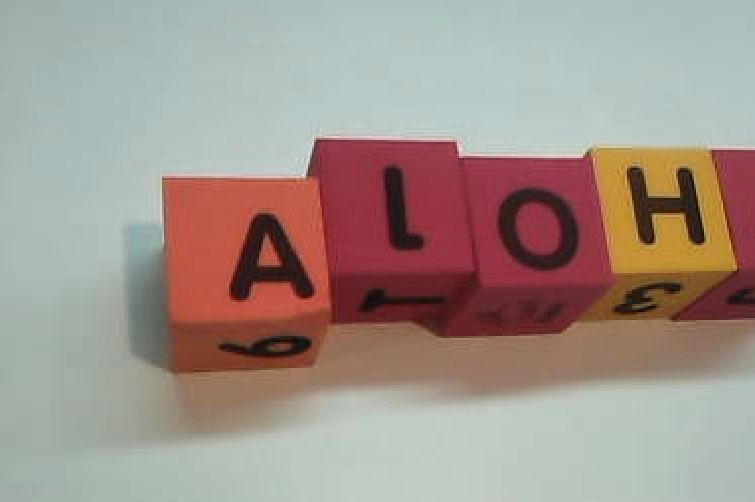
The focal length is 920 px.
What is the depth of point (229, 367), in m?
0.330
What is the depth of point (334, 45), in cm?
38.7
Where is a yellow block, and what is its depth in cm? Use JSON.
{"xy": [660, 193], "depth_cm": 34.0}
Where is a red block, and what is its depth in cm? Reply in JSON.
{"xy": [399, 254], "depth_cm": 30.9}
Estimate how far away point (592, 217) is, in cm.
33.0
